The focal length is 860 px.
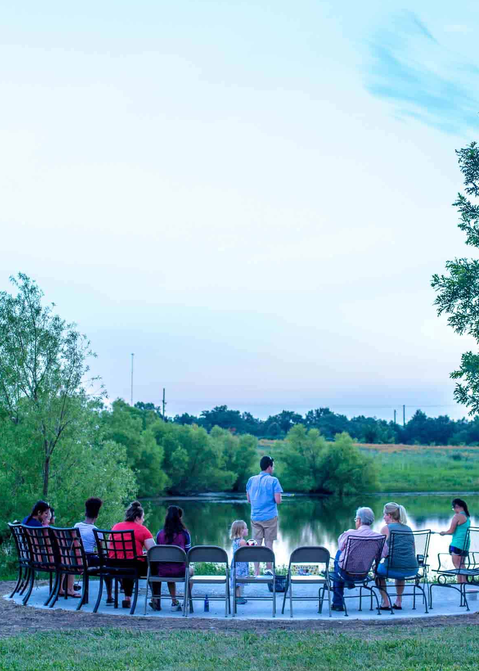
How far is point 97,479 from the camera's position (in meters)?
22.1

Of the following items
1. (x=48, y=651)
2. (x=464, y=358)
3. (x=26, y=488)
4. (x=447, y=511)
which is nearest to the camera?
(x=48, y=651)

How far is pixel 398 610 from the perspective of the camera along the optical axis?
967 centimetres

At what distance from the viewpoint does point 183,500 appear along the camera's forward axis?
6147 centimetres

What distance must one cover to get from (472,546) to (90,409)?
13.5 meters

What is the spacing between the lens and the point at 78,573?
999 cm

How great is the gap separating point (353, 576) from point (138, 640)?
9.51ft

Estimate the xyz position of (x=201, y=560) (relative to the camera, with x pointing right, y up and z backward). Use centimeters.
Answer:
(-40, -240, -922)

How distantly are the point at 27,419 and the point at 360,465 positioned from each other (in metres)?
48.6

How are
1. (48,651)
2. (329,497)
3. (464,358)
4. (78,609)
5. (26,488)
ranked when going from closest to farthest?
1. (48,651)
2. (78,609)
3. (464,358)
4. (26,488)
5. (329,497)

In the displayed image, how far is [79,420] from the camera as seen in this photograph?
21.8 m

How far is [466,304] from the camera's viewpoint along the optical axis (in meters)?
14.4

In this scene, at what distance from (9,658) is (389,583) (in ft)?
18.7

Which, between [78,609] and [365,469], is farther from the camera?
[365,469]

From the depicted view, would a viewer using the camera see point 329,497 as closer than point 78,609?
No

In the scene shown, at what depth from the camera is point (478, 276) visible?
47.1 feet

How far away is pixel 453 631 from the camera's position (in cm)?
788

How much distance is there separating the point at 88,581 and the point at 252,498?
2455 millimetres

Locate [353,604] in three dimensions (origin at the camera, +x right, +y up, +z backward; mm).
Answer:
(1335, -3153, -10109)

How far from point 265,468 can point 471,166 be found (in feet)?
23.0

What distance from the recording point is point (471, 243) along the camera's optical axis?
49.3 ft

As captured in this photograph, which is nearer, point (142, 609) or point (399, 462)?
point (142, 609)

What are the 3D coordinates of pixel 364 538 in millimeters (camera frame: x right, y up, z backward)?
(1362, -2208, -9354)
